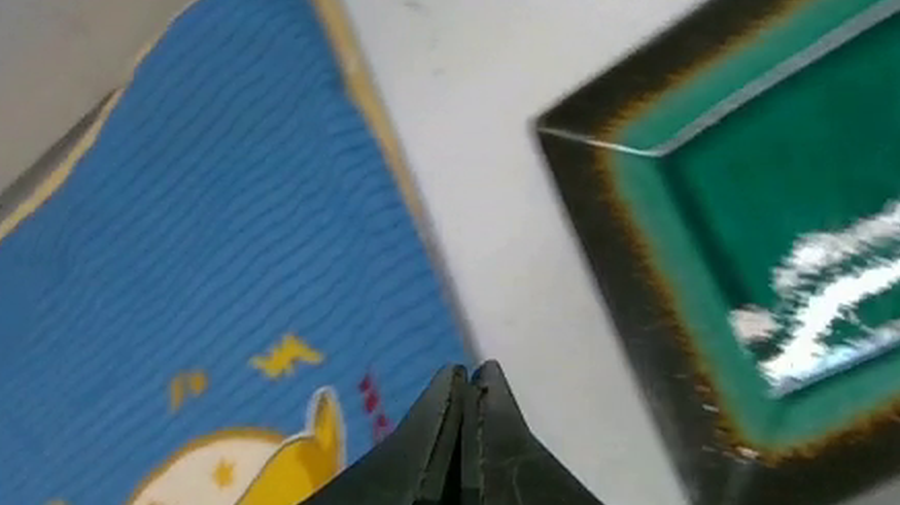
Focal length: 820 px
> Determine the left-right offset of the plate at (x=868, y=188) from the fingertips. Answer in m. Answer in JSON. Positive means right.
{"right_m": 0.136}
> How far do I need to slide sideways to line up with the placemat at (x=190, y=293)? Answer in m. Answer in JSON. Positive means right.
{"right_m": -0.176}
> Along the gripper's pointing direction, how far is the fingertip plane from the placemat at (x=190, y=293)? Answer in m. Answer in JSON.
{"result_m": 0.219}
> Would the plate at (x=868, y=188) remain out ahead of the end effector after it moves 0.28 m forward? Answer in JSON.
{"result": false}
